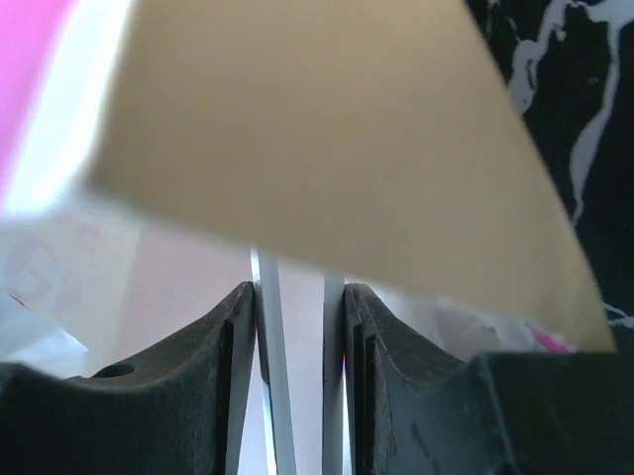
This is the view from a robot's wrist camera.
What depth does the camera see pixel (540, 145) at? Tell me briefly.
117 mm or so.
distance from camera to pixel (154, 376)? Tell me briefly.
Depth: 68 mm.
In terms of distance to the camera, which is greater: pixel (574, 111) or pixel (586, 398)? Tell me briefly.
The farther one is pixel (574, 111).
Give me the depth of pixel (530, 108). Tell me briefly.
It's 116 mm away.
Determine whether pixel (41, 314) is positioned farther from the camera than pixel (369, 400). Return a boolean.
True
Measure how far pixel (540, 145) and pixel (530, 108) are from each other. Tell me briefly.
Just about 11 mm.
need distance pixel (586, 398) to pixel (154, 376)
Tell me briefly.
My estimate is 60 mm.
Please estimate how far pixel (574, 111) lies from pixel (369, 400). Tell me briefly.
About 83 mm apart.
